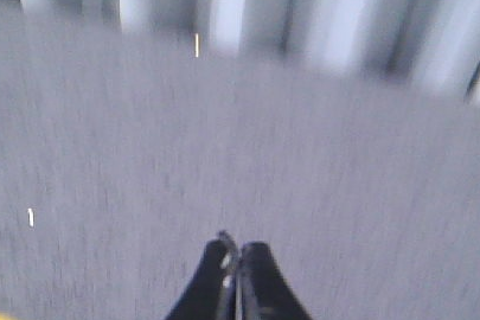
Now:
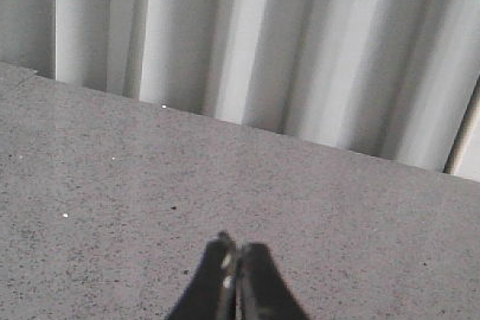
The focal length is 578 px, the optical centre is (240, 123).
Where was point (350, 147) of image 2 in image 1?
[361, 73]
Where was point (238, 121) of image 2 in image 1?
[234, 51]
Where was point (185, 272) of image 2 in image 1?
[183, 264]
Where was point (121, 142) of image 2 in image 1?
[103, 94]
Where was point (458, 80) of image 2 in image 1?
out of view
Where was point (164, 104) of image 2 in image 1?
[149, 34]
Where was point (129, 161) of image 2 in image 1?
[114, 119]
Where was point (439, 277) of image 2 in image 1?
[460, 243]
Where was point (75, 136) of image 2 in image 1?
[50, 91]
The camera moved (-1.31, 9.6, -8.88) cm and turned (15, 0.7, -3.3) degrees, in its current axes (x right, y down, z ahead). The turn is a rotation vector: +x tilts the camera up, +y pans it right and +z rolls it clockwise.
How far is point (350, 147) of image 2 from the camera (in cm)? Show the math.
Match in image 1: (361, 73)
Lens distortion: small
With the camera's turn undone = (361, 73) rotated by (-15, -0.7, 3.3) degrees = (353, 232)
Disparity in y = 232 − 147 = 85 px
Pixels from centre = 232 − 123 = 109 px
Depth = (focal length × move down − pixels from centre × move ahead) / disparity = (578 × 9.6 − 109 × (-8.88)) / 85 = (5548.8 − (-967.92)) / 85 = 6516.72 / 85 = 76.7 cm
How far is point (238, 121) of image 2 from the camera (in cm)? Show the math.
Match in image 1: (234, 51)
Lens distortion: small
With the camera's turn undone = (234, 51) rotated by (-15, -0.7, 3.3) degrees = (227, 203)
Disparity in y = 203 − 121 = 82 px
Pixels from centre = 203 − 123 = 80 px
Depth = (focal length × move down − pixels from centre × move ahead) / disparity = (578 × 9.6 − 80 × (-8.88)) / 82 = (5548.8 − (-710.4)) / 82 = 6259.2 / 82 = 76.3 cm
